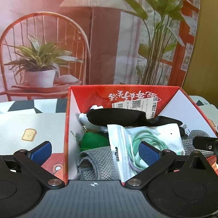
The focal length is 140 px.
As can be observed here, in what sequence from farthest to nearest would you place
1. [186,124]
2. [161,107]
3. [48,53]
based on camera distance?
1. [48,53]
2. [161,107]
3. [186,124]

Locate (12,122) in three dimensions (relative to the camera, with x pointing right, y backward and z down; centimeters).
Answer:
(-30.1, -34.8, 4.3)

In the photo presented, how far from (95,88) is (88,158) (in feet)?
0.56

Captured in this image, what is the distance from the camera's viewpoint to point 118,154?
7.75 inches

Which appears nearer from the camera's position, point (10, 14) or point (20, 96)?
point (10, 14)

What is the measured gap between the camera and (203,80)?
1.879 ft

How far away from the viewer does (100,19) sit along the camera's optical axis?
1.370ft

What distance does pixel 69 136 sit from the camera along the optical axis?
195 mm

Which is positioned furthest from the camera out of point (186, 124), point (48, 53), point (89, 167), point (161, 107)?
point (48, 53)

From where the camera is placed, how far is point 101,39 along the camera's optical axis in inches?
18.58

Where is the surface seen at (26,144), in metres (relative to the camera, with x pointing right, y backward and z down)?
(-0.209, -0.296, 0.093)

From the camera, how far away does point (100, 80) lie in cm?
58.7

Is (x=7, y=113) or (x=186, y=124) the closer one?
(x=186, y=124)

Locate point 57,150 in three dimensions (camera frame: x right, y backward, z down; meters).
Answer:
(-0.123, -0.300, 0.100)

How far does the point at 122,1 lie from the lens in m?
0.38

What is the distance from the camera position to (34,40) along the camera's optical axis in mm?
415

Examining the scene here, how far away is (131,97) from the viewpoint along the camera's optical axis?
1.088ft

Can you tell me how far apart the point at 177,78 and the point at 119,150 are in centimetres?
58.4

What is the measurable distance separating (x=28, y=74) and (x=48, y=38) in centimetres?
18.9

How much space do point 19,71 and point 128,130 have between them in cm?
52.5

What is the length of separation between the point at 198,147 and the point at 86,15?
1.660 ft

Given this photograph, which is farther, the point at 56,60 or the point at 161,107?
the point at 56,60

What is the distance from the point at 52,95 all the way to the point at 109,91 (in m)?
0.38
